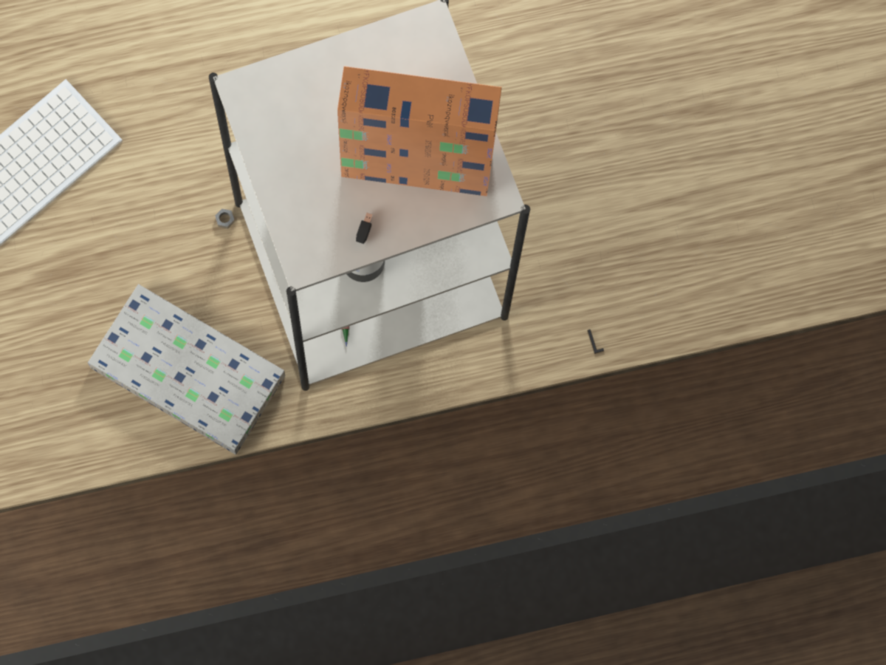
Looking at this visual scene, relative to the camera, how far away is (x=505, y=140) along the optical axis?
3.944 meters

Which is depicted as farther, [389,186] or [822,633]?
[822,633]

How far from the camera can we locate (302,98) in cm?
332.3

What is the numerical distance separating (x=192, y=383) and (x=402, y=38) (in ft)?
2.373

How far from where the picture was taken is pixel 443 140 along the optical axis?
121.54 inches

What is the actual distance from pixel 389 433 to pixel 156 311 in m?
0.732

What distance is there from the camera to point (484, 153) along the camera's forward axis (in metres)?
3.118

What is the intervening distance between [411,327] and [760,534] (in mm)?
598

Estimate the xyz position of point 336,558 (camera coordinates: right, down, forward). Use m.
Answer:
(-0.181, 0.384, 4.403)

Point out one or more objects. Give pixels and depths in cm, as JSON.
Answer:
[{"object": "nut", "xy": [223, 213], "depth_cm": 390.0}, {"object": "box", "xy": [417, 130], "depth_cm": 306.3}]

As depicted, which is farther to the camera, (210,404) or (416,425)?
(416,425)

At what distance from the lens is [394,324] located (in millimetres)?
3866

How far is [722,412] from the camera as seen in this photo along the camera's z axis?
447.3 centimetres

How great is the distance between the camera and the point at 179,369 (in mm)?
3814

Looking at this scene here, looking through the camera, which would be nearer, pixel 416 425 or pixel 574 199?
pixel 574 199

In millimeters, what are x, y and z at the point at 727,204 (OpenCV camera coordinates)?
(431, -194, 3930)

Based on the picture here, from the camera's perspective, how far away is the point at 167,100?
3947 mm

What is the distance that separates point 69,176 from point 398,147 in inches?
36.03
